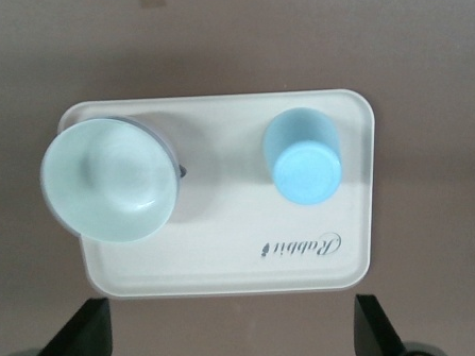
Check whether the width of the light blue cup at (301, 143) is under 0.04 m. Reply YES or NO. NO
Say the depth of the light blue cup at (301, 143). 329 mm
